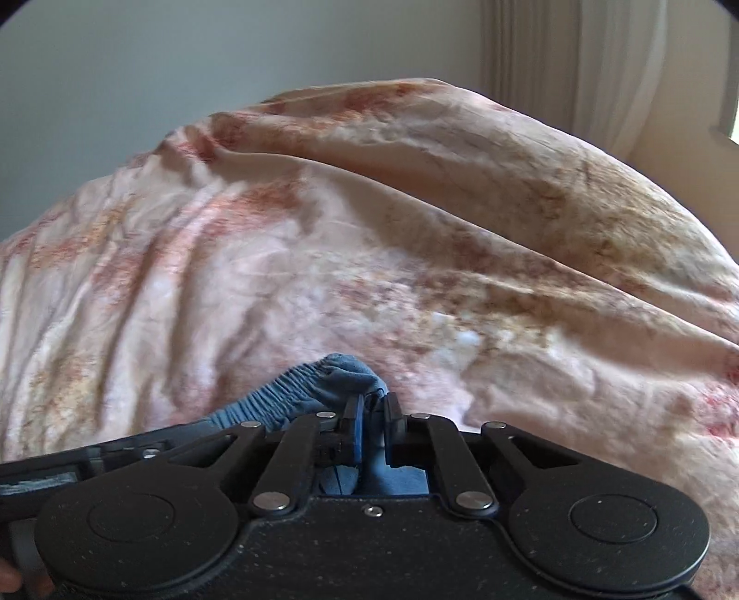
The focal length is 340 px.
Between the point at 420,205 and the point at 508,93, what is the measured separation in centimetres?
171.8

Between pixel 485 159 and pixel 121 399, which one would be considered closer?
pixel 121 399

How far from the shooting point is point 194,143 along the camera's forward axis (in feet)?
1.679

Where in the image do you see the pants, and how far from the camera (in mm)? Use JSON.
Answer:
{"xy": [319, 390], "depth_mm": 151}

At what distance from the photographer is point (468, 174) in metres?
0.267

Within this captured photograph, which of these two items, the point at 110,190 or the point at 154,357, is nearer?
the point at 154,357

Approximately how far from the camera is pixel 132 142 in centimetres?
118.5

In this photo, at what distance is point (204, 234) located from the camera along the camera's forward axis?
0.310 metres

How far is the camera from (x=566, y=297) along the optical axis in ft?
0.636

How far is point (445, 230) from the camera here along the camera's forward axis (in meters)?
0.259

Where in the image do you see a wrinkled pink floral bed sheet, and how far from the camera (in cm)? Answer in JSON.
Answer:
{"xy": [324, 259], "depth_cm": 27.2}

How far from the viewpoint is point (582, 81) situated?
1031 mm

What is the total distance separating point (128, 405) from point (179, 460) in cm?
20.1

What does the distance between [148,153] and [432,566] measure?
2.585ft

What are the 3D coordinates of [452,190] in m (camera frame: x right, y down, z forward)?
(0.067, -0.106, 0.273)

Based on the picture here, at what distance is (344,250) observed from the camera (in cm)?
28.0

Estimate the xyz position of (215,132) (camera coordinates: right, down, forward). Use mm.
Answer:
(-284, -333, 512)

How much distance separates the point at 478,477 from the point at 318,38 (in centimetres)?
172.8

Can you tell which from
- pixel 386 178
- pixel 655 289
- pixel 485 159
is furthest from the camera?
pixel 386 178
